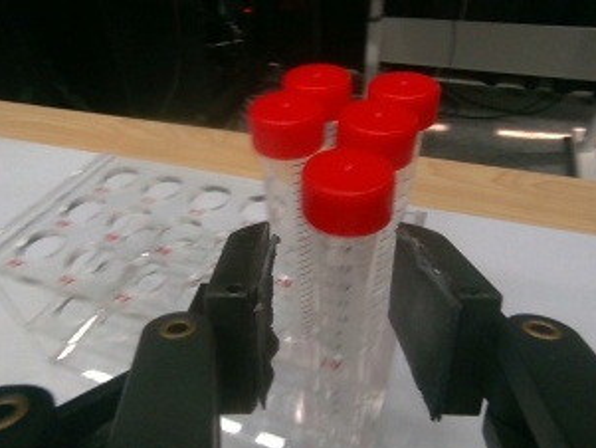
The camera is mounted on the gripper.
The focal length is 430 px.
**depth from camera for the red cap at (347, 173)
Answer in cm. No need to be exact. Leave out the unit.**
9

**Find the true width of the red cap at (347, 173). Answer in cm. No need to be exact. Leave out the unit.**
2

